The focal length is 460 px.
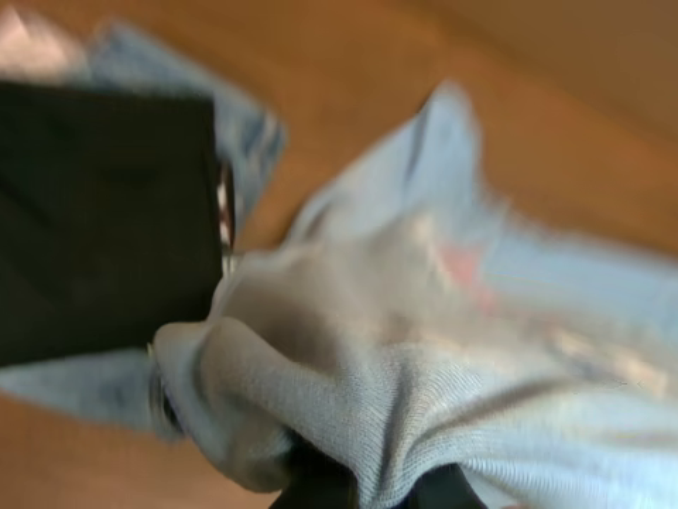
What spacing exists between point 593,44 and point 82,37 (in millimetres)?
571

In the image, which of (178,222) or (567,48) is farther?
(567,48)

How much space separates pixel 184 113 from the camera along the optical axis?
392 millimetres

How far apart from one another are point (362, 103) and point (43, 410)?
0.441m

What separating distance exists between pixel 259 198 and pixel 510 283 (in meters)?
0.295

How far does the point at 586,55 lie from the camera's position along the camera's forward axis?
533 mm

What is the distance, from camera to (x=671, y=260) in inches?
22.00

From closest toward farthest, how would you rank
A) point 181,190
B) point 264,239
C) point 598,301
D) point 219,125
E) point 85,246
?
point 85,246 → point 181,190 → point 219,125 → point 264,239 → point 598,301

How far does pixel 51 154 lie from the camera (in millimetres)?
360

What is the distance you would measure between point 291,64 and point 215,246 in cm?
27.3

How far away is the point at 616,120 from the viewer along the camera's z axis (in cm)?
59.4

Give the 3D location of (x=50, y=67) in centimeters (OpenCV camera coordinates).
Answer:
(-28.1, -18.3, 47.4)

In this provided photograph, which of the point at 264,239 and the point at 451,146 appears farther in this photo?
the point at 451,146

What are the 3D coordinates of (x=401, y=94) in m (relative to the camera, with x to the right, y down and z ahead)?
(0.077, -0.195, 0.552)

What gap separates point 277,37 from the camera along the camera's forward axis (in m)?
0.544

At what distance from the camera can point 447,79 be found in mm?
567

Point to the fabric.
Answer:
[459, 269]

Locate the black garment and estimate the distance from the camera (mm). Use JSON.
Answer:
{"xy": [72, 228], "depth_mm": 351}

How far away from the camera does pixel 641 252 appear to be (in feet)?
1.822
